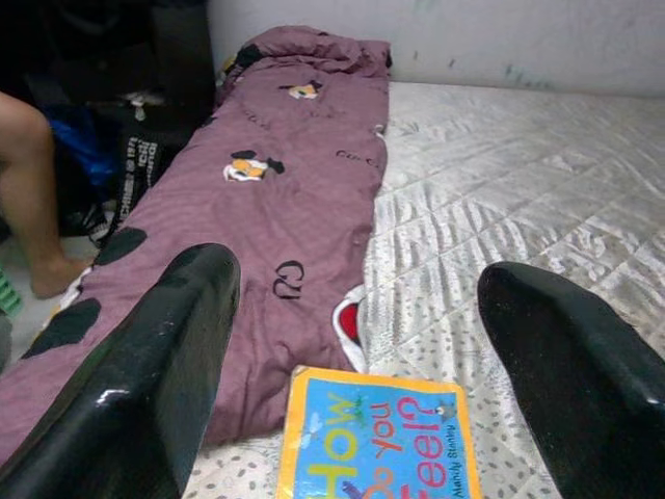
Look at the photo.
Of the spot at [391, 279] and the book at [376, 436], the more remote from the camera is the spot at [391, 279].
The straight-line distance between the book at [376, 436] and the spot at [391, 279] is 24.7 centimeters.
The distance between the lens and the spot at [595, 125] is 110.4 centimeters.
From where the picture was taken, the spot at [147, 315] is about 6.7 centimeters away.
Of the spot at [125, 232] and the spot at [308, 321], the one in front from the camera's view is the spot at [308, 321].
